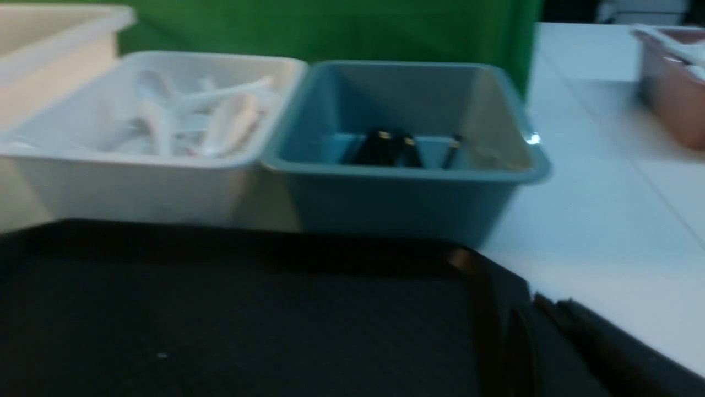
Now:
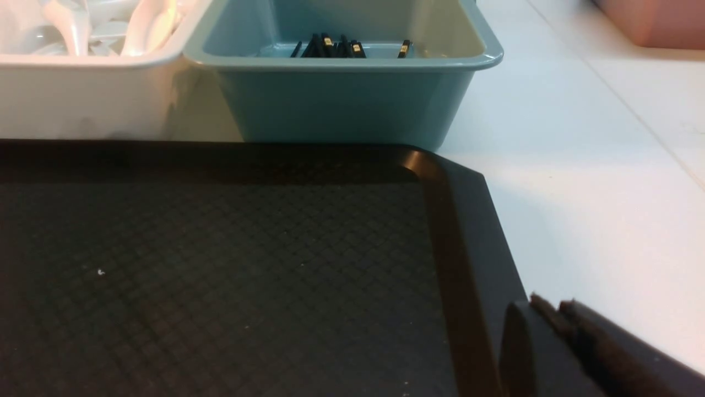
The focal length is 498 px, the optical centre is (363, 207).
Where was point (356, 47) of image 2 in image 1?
[409, 141]
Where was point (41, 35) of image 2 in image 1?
[132, 126]
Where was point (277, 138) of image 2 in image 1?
[332, 230]
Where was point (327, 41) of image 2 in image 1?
[384, 134]
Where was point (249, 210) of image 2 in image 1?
[301, 300]
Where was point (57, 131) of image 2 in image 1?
[139, 215]
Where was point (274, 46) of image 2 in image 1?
[334, 136]
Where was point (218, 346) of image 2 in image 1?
out of view
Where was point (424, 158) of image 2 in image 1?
[470, 258]
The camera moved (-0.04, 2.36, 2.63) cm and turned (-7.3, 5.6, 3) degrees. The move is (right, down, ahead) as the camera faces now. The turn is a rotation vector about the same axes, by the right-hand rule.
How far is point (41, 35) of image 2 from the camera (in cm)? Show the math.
In image 1: (132, 126)
Lens distortion: small
Corrected for the turn = (132, 126) rotated by (7.3, -5.6, -3) degrees = (56, 68)
Disparity in y = 68 - 35 = 33 px
Pixels from centre = 68 - 207 = -139 px
Depth = (focal length × move down - pixels from centre × move ahead) / disparity = (498 × 2.36 - (-139) × 2.63) / 33 = (1175.28 - (-365.57)) / 33 = 1540.85 / 33 = 46.7 cm
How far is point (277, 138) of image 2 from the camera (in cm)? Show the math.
In image 1: (332, 230)
Lens distortion: small
Corrected for the turn = (332, 230) rotated by (7.3, -5.6, -3) degrees = (282, 169)
Disparity in y = 169 - 138 = 31 px
Pixels from centre = 169 - 207 = -38 px
Depth = (focal length × move down - pixels from centre × move ahead) / disparity = (498 × 2.36 - (-38) × 2.63) / 31 = (1175.28 - (-99.94)) / 31 = 1275.22 / 31 = 41.1 cm
